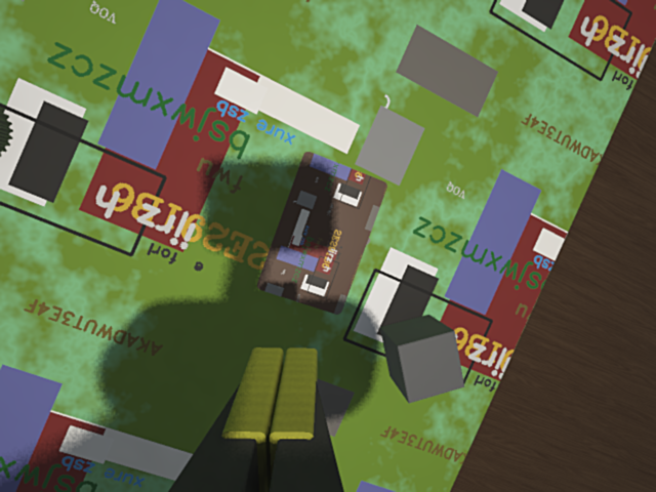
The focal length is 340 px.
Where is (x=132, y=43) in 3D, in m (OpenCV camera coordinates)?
(-0.104, -0.108, 0.181)

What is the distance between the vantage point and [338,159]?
20.1 cm

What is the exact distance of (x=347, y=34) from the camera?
7.74 inches

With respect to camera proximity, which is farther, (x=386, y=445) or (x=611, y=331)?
(x=611, y=331)

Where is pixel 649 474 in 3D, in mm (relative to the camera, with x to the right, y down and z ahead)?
(1200, 852, 1270)

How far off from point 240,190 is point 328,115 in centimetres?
6.7

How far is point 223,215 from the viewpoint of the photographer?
0.639 ft

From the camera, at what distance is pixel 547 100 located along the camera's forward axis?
0.217m

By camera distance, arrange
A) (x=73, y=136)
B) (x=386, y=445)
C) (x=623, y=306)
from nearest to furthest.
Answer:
1. (x=73, y=136)
2. (x=386, y=445)
3. (x=623, y=306)

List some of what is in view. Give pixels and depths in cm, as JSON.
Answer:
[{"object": "card", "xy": [322, 234], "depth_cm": 20.3}, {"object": "block", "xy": [422, 358], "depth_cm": 18.3}]

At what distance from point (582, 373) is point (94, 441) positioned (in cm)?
147.3

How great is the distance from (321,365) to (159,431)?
10.1 centimetres

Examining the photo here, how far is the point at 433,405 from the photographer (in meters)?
0.223

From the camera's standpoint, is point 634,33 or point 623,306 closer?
point 634,33

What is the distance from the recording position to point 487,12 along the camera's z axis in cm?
20.7

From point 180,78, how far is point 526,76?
20.8 centimetres

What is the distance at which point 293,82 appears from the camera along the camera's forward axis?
194 mm

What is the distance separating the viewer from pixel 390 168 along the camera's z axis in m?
0.206
